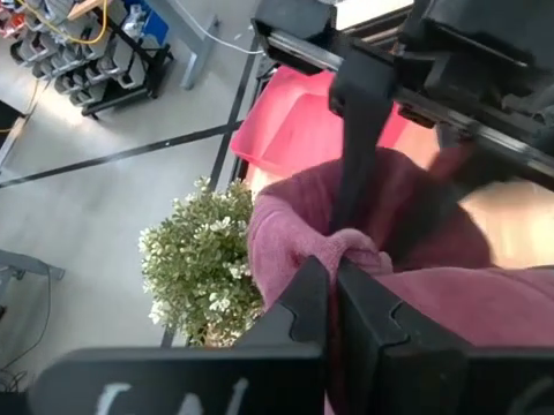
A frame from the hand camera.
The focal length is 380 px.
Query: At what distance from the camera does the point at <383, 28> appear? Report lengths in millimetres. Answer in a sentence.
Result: Measured from the camera, the point at <383, 28> is 642 millimetres away.
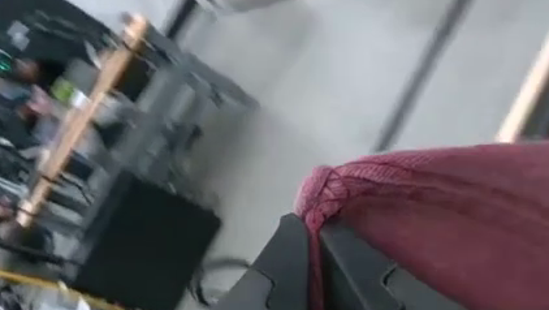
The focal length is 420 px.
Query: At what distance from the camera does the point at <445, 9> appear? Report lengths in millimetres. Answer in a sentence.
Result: Measured from the camera, the point at <445, 9> is 1765 millimetres away.
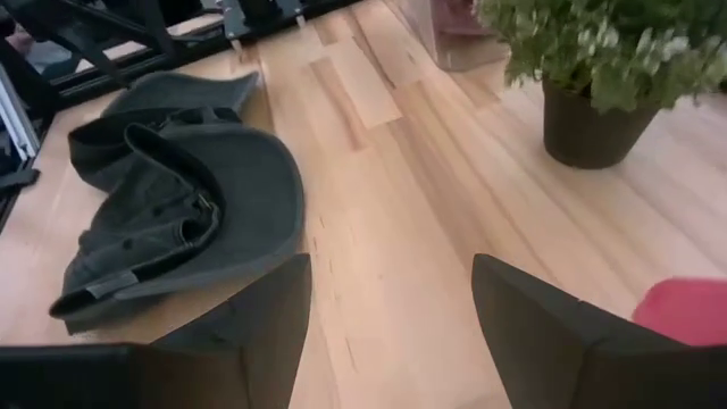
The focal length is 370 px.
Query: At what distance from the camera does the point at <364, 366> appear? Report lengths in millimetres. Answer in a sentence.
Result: Measured from the camera, the point at <364, 366> is 242 millimetres away.
